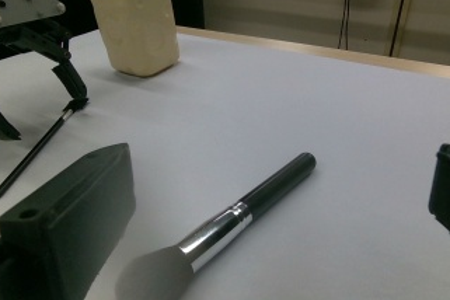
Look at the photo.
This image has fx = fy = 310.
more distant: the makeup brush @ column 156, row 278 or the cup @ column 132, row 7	cup
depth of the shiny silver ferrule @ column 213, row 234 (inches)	7.2
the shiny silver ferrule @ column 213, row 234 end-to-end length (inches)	2.0
